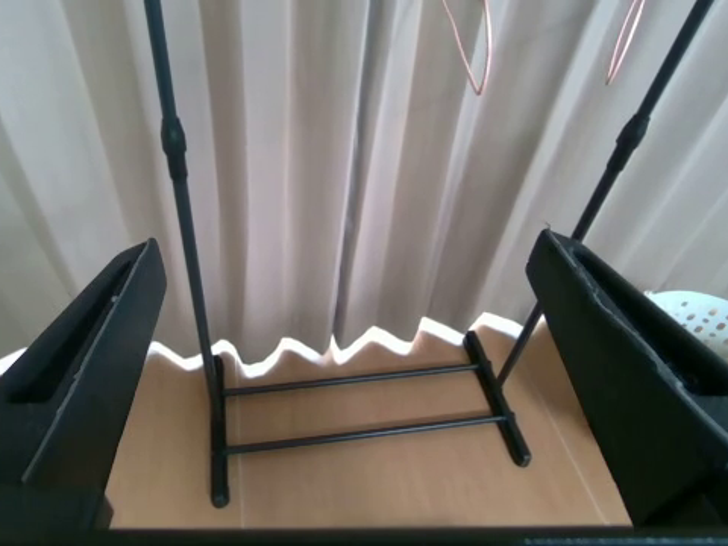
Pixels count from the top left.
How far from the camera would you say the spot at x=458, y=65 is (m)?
0.91 m or so.
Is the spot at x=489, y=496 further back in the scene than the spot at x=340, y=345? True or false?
False.
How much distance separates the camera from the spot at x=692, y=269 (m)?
The spot at x=692, y=269 sits about 1.58 m away.
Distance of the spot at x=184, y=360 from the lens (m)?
The depth is 1.37 m.
